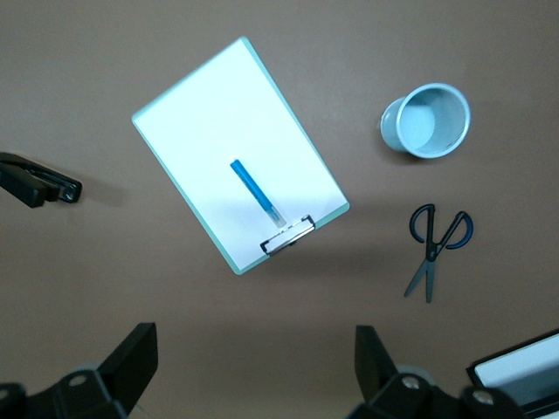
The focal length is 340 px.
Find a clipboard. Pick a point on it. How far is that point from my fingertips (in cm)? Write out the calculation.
Where the fingertips would meet: at (259, 334), depth ~ 16.4 cm
Clipboard: at (225, 113), depth ~ 52.6 cm
Ahead = object depth - fingertip depth = 52.6 - 16.4 = 36.2 cm
Right of the fingertips ~ -7.6 cm
Down from the fingertips ~ -21.1 cm
Straight-line distance = sqrt(ahead**2 + right**2 + down**2) = sqrt(36.2**2 + (-7.6)**2 + (-21.1)**2) = 42.6 cm
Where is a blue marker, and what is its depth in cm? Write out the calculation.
Pixel: (238, 166)
Edges: (233, 161), (282, 226)
Size in the image = sqrt((282 - 233)**2 + (226 - 161)**2) = 81 px
Physical size ~ 12.8 cm
Depth = focal length * physical size / size in the image = 340 * 12.8 / 81 = 53.7 cm
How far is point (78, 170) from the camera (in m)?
0.559
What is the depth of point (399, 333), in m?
0.570
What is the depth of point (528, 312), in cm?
54.7
